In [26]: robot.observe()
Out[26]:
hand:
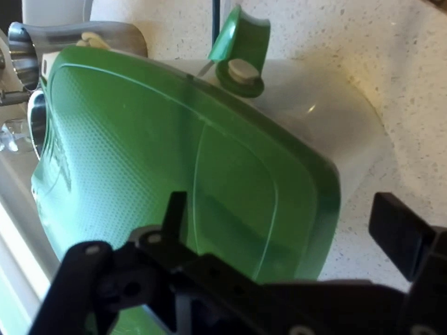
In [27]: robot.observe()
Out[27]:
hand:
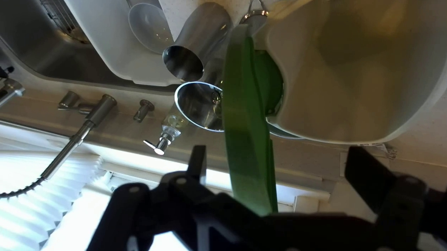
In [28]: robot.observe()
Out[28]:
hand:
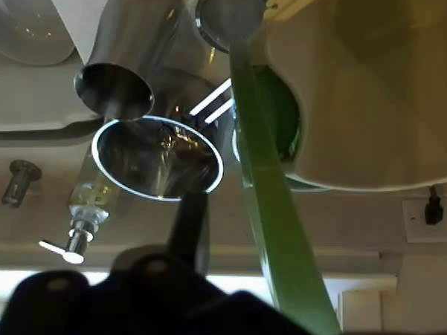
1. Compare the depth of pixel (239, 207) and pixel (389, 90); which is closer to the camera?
pixel (389, 90)
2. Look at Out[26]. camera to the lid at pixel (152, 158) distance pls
18.3 cm
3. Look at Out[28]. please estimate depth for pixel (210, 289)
10.6 cm
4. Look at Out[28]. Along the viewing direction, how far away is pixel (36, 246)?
93.5 cm
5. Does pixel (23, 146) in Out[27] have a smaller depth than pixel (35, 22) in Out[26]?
no
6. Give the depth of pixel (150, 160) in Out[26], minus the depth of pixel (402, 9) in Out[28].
-42.1 cm
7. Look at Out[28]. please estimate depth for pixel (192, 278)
11.2 cm
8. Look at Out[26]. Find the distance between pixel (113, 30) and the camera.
48.7 cm
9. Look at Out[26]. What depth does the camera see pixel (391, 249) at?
14.4 cm
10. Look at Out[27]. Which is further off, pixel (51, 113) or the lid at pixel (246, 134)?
pixel (51, 113)
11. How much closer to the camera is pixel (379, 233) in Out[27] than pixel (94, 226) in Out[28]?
73.2 cm
